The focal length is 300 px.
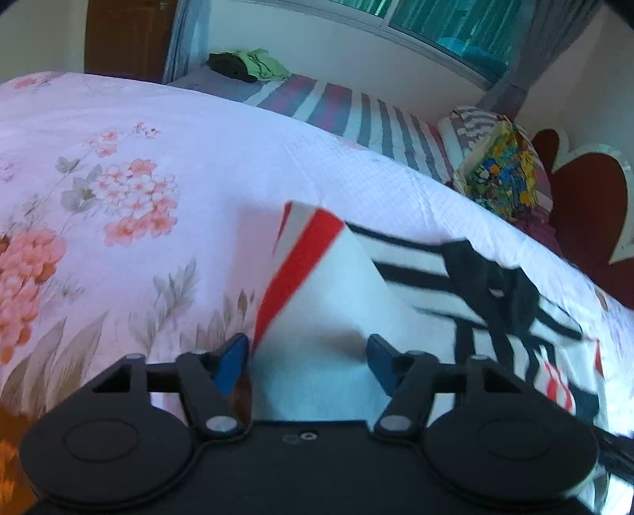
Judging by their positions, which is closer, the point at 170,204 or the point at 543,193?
the point at 170,204

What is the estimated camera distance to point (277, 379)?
0.141 m

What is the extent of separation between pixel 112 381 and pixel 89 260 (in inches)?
4.72

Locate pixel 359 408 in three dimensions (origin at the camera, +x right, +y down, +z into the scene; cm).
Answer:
(2.8, 7.4, 14.1)

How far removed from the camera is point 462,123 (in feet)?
3.930

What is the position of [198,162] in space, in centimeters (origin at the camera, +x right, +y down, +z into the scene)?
(-10.0, -9.7, 24.4)

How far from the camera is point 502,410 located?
0.183 feet

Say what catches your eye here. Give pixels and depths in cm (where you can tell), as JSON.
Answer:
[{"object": "purple-and-white striped sheet", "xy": [340, 106], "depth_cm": 117.1}, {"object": "bright patterned pillow", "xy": [499, 170], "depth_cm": 96.6}, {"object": "brown door", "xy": [126, 35]}, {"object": "shirt", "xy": [349, 317]}]

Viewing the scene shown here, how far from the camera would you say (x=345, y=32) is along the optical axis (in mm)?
1182

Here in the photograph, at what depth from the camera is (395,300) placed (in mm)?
195

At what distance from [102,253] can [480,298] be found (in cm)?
30.8

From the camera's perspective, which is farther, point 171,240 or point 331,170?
point 331,170

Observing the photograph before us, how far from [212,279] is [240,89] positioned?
1.137m

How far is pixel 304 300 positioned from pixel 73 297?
14.1 cm

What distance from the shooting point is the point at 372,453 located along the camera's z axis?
5.0 cm

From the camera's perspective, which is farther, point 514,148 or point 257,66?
point 257,66

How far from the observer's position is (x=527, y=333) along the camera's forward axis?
0.234 meters

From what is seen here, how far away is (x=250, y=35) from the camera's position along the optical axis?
4.003 ft
